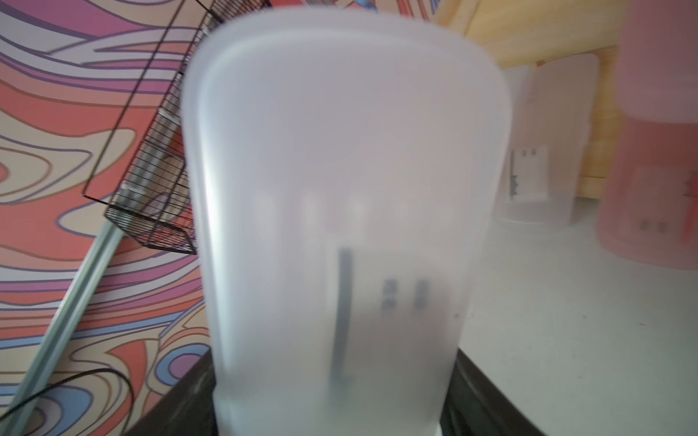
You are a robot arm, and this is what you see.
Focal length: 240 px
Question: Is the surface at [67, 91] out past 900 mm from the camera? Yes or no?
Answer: no

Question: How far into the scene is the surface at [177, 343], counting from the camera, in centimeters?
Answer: 52.1 cm

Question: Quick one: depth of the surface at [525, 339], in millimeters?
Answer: 269 mm

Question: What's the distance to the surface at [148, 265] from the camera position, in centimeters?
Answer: 46.7 cm

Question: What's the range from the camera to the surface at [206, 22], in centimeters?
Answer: 42.8 cm

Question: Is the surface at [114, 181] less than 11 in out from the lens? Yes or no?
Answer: no

